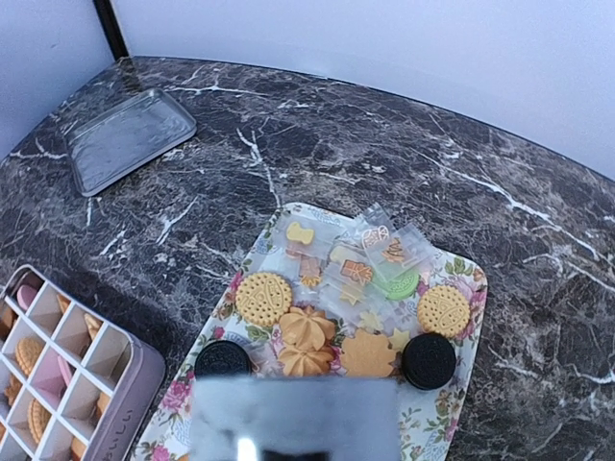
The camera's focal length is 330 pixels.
**Question:** In the actual world, the spot at pixel (137, 51) is how far from the spot at pixel (86, 254) in cm? No need to be exact.
**Answer:** 59 centimetres.

**Question:** Depth to the spot at pixel (137, 51), please. [cm] No need to be exact.
**Answer:** 65 centimetres.

**Question:** Find the distance between the spot at pixel (294, 223) and the camera. [cm] No need to be exact.
**Answer:** 31 centimetres.

**Question:** Could you tell me how far apart the spot at pixel (495, 367) and the spot at pixel (132, 352) really are in cm? No need to be exact.
**Answer:** 29 centimetres.

**Question:** What's the distance to the spot at pixel (495, 367) from the camera position in cm? No need to be exact.
**Answer:** 23 centimetres.

